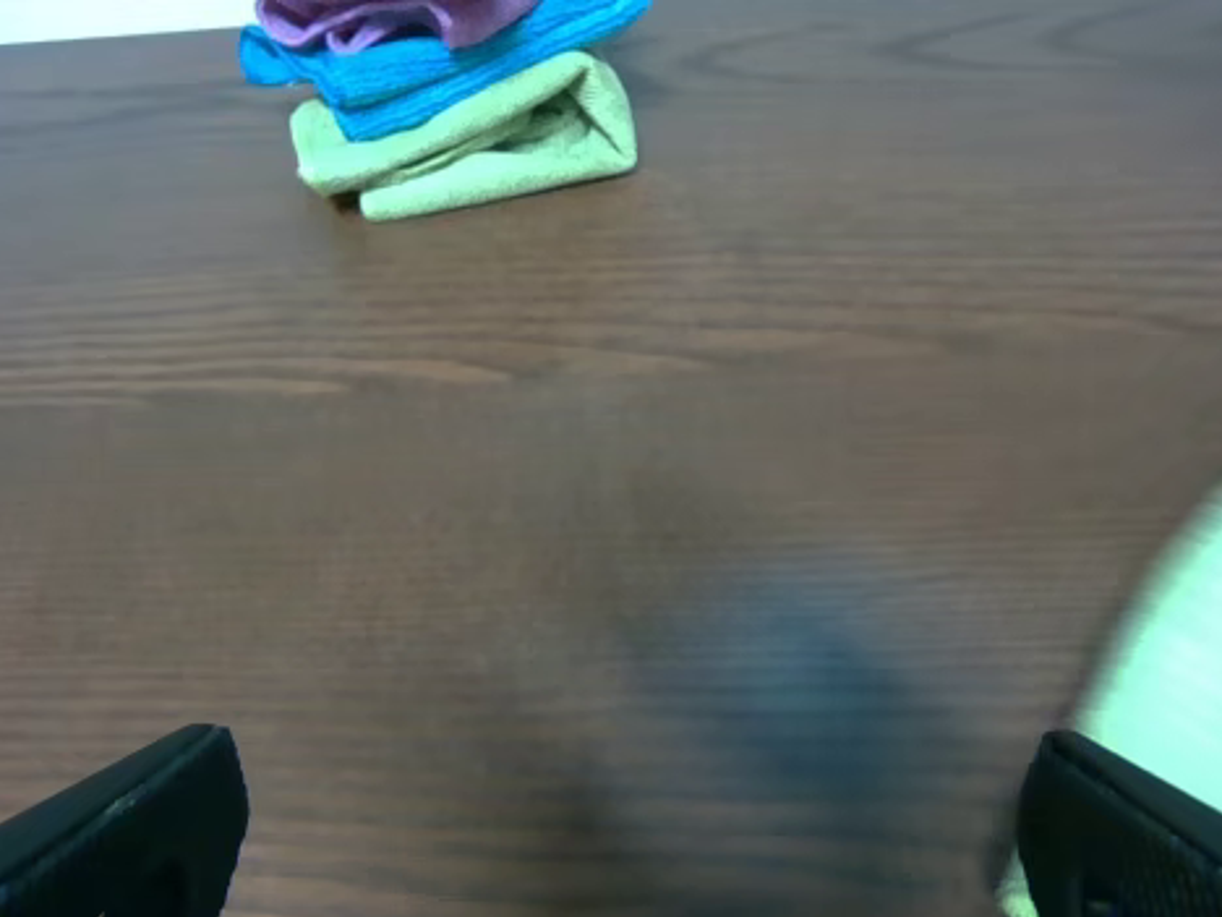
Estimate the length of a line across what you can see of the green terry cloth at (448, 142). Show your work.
Real size ≈ 14.9 cm
Edges: (298, 170), (626, 109)
Size in the image = √((626 − 298)² + (170 − 109)²) = 334 px
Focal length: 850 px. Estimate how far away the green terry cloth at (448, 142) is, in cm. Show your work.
Depth = focal length × real size / size in the image = 850 × 14.9 / 334 = 37.9 cm
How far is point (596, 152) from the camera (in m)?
0.392
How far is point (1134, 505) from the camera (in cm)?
26.3
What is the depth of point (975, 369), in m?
0.305
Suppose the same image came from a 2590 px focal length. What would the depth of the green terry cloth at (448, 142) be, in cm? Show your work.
Depth = focal length × real size / size in the image = 2590 × 14.9 / 334 = 115.5 cm
